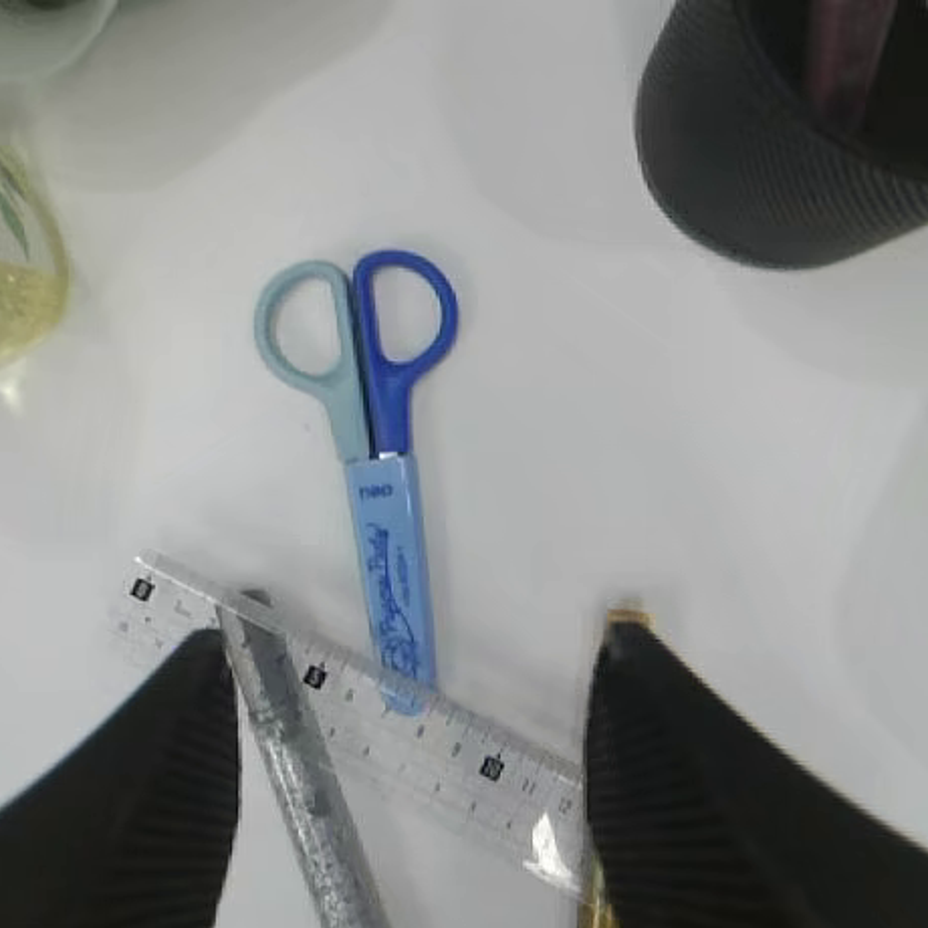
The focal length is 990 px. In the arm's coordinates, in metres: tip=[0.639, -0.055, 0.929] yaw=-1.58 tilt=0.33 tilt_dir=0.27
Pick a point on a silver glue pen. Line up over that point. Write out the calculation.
Silver glue pen: at (305, 807)
Spot straight below the gripper: (448, 480)
Error right in the picture ~ -0.036 m
Error up in the picture ~ -0.084 m
Picture right, in the arm's axes = (cos(yaw), sin(yaw)) = (cos(-1.58), sin(-1.58)) = (-0.009, -1.000)
Picture up, in the arm's axes = (-sin(yaw), cos(yaw)) = (1.000, -0.009)
Move = error right * picture right + error up * picture up = -0.036 * (-0.009, -1.000) + (-0.084) * (1.000, -0.009) = (-0.084, 0.037) m
Goal = tip + move = (0.639, -0.055) + (-0.084, 0.037) = (0.555, -0.018) m
Length of the move = sqrt((-0.084)**2 + 0.037**2) = 0.092 m
Lined up already (within 0.02 m)? 0.092 >= 0.02, so no
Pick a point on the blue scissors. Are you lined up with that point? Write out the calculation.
Blue scissors: at (376, 446)
Spot straight below the gripper: (448, 480)
Error right in the picture ~ -0.019 m
Error up in the picture ~ 0.009 m
Picture right, in the arm's axes = (cos(yaw), sin(yaw)) = (cos(-1.58), sin(-1.58)) = (-0.009, -1.000)
Picture up, in the arm's axes = (-sin(yaw), cos(yaw)) = (1.000, -0.009)
Move = error right * picture right + error up * picture up = -0.019 * (-0.009, -1.000) + 0.009 * (1.000, -0.009) = (0.009, 0.019) m
Goal = tip + move = (0.639, -0.055) + (0.009, 0.019) = (0.648, -0.036) m
Length of the move = sqrt(0.009**2 + 0.019**2) = 0.021 m
Lined up (within 0.02 m)? 0.021 >= 0.02, so no
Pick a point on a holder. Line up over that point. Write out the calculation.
Holder: at (816, 164)
Spot straight below the gripper: (448, 480)
Error right in the picture ~ 0.068 m
Error up in the picture ~ 0.069 m
Picture right, in the arm's axes = (cos(yaw), sin(yaw)) = (cos(-1.58), sin(-1.58)) = (-0.009, -1.000)
Picture up, in the arm's axes = (-sin(yaw), cos(yaw)) = (1.000, -0.009)
Move = error right * picture right + error up * picture up = 0.068 * (-0.009, -1.000) + 0.069 * (1.000, -0.009) = (0.068, -0.069) m
Goal = tip + move = (0.639, -0.055) + (0.068, -0.069) = (0.707, -0.124) m
Length of the move = sqrt(0.068**2 + (-0.069)**2) = 0.097 m
Lined up already (within 0.02 m)? 0.097 >= 0.02, so no
